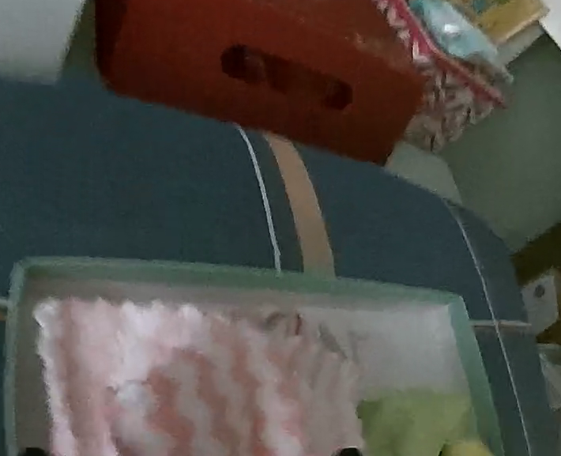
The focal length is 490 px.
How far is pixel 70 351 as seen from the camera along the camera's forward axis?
0.150m

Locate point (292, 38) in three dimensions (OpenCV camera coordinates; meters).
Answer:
(0.017, -0.173, 0.421)

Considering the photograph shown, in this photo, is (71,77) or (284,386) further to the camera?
(71,77)

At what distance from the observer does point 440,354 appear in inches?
13.07

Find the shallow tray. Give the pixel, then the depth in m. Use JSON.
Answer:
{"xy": [468, 341], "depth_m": 0.327}

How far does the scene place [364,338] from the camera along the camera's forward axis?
296mm

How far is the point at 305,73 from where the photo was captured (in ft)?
1.477

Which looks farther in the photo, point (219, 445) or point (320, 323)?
point (320, 323)

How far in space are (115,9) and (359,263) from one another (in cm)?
28.3

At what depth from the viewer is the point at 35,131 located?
0.802 feet

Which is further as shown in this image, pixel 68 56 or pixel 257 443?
pixel 68 56

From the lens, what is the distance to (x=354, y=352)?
0.285m

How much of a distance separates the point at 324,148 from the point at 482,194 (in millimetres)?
946

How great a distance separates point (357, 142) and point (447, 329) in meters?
0.255

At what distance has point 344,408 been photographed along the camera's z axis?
19.7cm

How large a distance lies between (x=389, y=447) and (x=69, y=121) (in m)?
0.255

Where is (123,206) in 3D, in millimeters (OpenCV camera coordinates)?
(-82, -13, 250)

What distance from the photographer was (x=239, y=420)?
153mm
